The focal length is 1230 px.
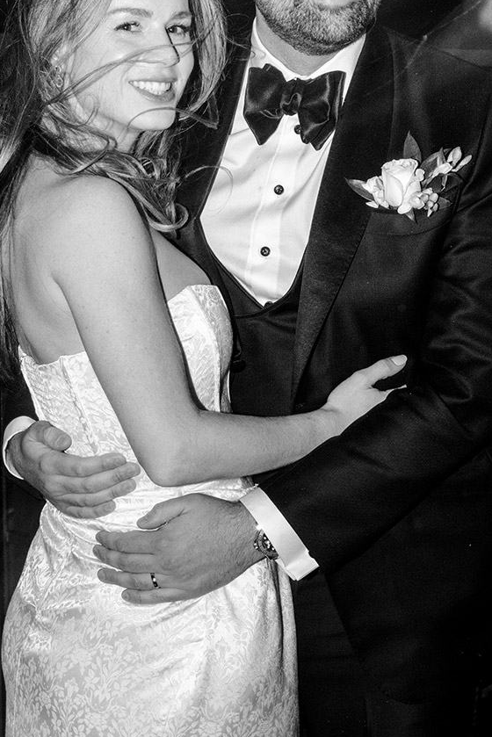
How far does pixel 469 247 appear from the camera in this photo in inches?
70.3

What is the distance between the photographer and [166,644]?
1.65 meters

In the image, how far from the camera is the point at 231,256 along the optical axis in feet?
6.11

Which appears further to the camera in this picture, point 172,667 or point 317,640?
point 317,640

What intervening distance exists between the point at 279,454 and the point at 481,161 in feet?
1.68

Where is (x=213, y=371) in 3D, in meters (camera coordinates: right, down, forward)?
(-0.04, 0.00, 1.63)

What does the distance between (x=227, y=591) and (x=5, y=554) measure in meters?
0.81

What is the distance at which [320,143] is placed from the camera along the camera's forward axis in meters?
1.89

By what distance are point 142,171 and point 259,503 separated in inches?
18.9

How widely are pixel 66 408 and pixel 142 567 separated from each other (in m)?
0.23

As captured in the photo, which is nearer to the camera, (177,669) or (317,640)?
(177,669)

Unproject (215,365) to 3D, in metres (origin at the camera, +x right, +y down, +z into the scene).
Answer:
(-0.04, 0.00, 1.63)

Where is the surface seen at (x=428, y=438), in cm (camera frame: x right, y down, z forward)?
(26, 10, 176)

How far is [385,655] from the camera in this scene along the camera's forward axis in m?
1.90

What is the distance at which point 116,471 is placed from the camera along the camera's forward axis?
5.32 ft

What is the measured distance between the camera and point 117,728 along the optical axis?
5.35 ft

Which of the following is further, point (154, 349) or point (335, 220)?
point (335, 220)

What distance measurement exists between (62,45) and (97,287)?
1.15 feet

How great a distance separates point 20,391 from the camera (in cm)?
193

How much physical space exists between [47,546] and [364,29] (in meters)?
0.92

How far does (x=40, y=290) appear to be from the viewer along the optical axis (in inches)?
60.6
